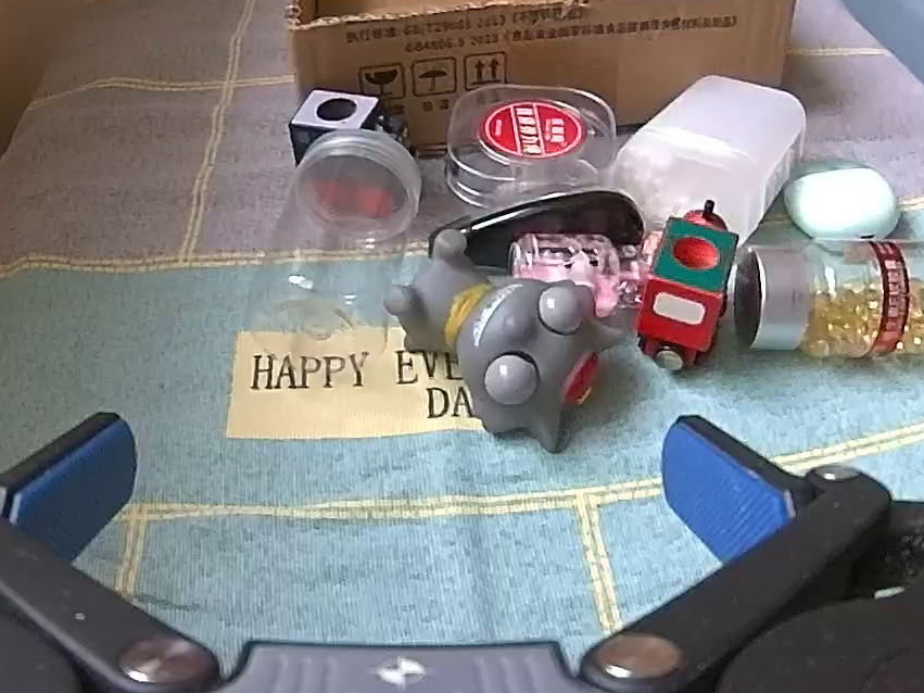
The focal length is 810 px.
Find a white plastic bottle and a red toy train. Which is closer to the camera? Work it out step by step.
White plastic bottle: at (718, 153), depth ≈ 32.0 cm
Red toy train: at (685, 287), depth ≈ 26.2 cm
Comparison: 26.2 < 32.0
Closer: red toy train
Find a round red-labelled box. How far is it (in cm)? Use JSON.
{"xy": [523, 139], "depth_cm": 34.3}
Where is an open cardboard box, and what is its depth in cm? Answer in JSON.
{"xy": [538, 20], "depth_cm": 35.8}
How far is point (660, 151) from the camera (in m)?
0.331
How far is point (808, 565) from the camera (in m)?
0.072
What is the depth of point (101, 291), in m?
0.340
